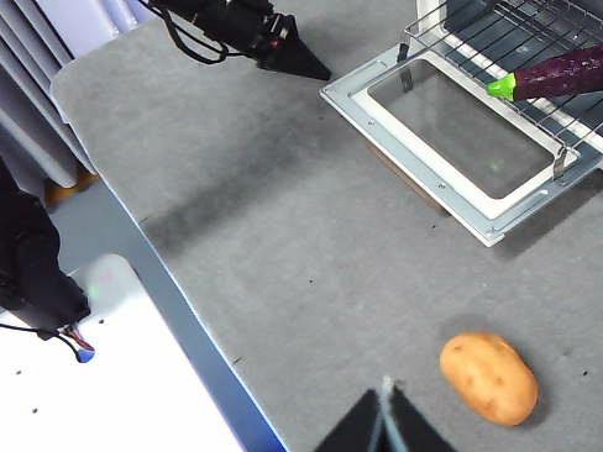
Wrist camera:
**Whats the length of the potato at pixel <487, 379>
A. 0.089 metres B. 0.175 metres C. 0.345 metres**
A

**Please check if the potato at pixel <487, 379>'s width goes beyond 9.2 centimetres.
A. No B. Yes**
A

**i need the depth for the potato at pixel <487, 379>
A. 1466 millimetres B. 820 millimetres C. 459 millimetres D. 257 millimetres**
C

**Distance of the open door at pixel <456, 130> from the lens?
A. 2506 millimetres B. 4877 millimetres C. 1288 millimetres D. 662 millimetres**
D

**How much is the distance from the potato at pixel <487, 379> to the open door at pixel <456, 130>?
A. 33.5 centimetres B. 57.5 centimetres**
A

